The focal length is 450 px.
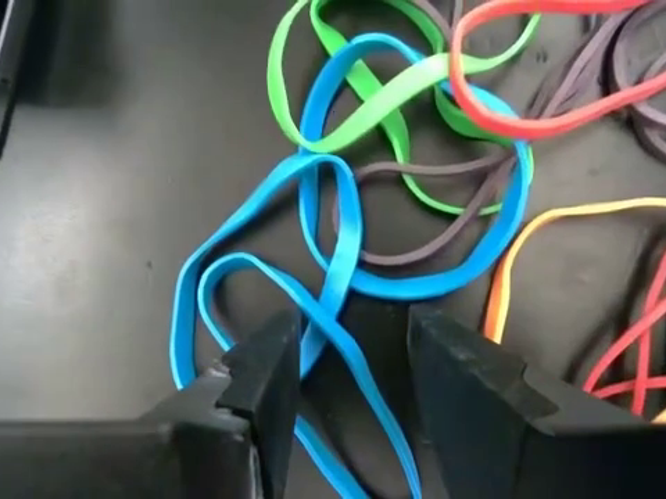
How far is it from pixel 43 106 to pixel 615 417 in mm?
161

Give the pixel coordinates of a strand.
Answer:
[325,333]

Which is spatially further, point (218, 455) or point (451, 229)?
point (451, 229)

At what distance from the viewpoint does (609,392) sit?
0.100 m

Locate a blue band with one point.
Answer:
[332, 264]

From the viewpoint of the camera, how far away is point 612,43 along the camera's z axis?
0.354 ft

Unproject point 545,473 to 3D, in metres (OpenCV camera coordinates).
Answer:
(0.026, 0.027, 0.056)

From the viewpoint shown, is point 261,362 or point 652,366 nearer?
point 261,362

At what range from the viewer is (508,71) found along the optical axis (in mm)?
110

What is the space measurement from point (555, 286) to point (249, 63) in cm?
9.8

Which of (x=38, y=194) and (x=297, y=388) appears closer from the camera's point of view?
(x=297, y=388)

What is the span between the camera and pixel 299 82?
0.395ft

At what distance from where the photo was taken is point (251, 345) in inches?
3.13

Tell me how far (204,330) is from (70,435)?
0.088m

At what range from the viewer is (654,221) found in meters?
0.105

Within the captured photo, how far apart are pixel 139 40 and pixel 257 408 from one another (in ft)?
0.390

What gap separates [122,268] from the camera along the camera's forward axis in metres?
0.126

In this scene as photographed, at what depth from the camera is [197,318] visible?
12.1 cm

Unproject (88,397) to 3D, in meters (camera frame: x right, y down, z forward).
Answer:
(-0.070, 0.042, 0.125)
